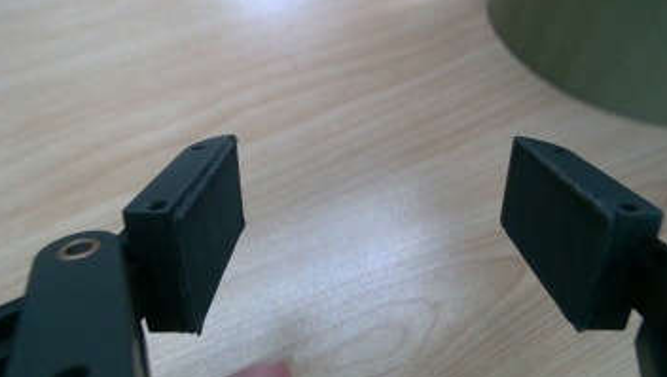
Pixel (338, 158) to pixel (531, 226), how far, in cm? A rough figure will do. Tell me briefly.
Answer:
I'd say 10 centimetres.
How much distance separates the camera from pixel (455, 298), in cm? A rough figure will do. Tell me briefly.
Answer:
14 centimetres, roughly.
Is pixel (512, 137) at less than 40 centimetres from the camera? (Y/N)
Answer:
Y
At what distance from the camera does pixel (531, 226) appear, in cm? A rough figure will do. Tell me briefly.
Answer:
I'd say 9 centimetres.
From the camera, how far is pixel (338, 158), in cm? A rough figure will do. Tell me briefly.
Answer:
18 centimetres.
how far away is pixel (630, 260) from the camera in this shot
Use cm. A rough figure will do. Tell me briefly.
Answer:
7 centimetres from the camera.
